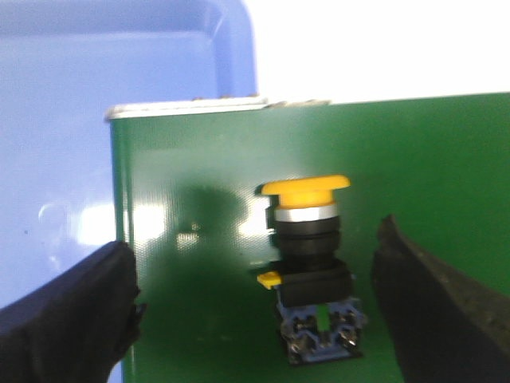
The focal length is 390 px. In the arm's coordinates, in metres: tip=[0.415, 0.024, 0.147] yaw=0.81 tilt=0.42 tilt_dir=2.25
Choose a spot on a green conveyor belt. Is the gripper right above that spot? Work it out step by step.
Green conveyor belt: pixel (198, 319)
Spot straight below the gripper: (243, 258)
Error right in the picture ~ -0.018 m
Error up in the picture ~ -0.027 m
Picture right, in the arm's axes = (cos(yaw), sin(yaw)) = (cos(0.81), sin(0.81)) = (0.689, 0.724)
Picture up, in the arm's axes = (-sin(yaw), cos(yaw)) = (-0.724, 0.689)
Move = error right * picture right + error up * picture up = -0.018 * (0.689, 0.724) + (-0.027) * (-0.724, 0.689) = (0.007, -0.032) m
Target = tip + move = (0.415, 0.024) + (0.007, -0.032) = (0.422, -0.008) m
Distance to move = sqrt(0.007**2 + (-0.032)**2) = 0.033 m
Lined up (within 0.02 m)? 0.033 >= 0.02, so no
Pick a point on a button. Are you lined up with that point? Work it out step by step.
Button: pixel (307, 239)
Spot straight below the gripper: (243, 258)
Error right in the picture ~ 0.025 m
Error up in the picture ~ 0.010 m
Picture right, in the arm's axes = (cos(yaw), sin(yaw)) = (cos(0.81), sin(0.81)) = (0.689, 0.724)
Picture up, in the arm's axes = (-sin(yaw), cos(yaw)) = (-0.724, 0.689)
Move = error right * picture right + error up * picture up = 0.025 * (0.689, 0.724) + 0.010 * (-0.724, 0.689) = (0.010, 0.025) m
Target = tip + move = (0.415, 0.024) + (0.010, 0.025) = (0.425, 0.049) m
Distance to move = sqrt(0.010**2 + 0.025**2) = 0.027 m
Lined up (within 0.02 m)? 0.027 >= 0.02, so no
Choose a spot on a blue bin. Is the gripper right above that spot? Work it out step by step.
Blue bin: pixel (56, 119)
Spot straight below the gripper: (243, 258)
Error right in the picture ~ -0.111 m
Error up in the picture ~ 0.071 m
Picture right, in the arm's axes = (cos(yaw), sin(yaw)) = (cos(0.81), sin(0.81)) = (0.689, 0.724)
Picture up, in the arm's axes = (-sin(yaw), cos(yaw)) = (-0.724, 0.689)
Move = error right * picture right + error up * picture up = -0.111 * (0.689, 0.724) + 0.071 * (-0.724, 0.689) = (-0.128, -0.031) m
Target = tip + move = (0.415, 0.024) + (-0.128, -0.031) = (0.287, -0.007) m
Distance to move = sqrt((-0.128)**2 + (-0.031)**2) = 0.132 m
Lined up (within 0.02 m)? 0.132 >= 0.02, so no
